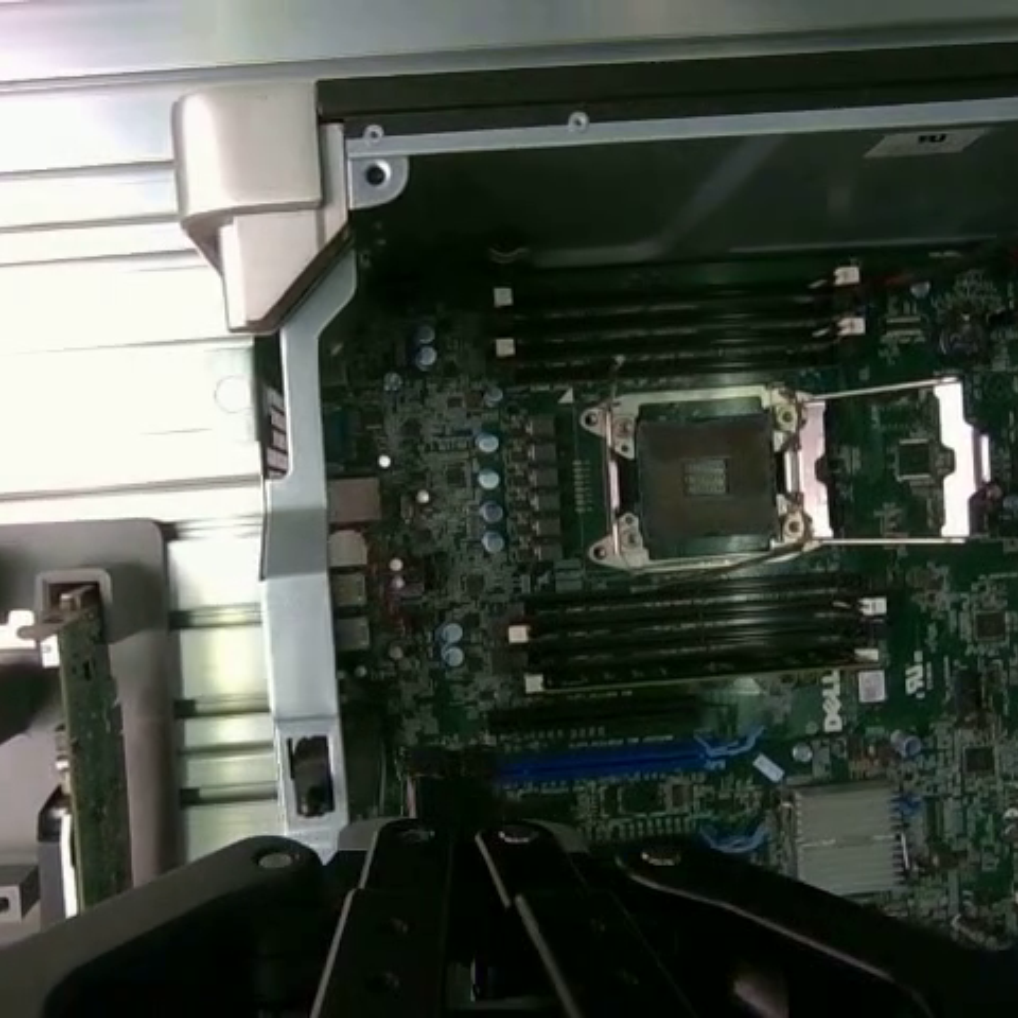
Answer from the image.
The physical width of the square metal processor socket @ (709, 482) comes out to 6 cm.
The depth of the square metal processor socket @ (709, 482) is 35 cm.
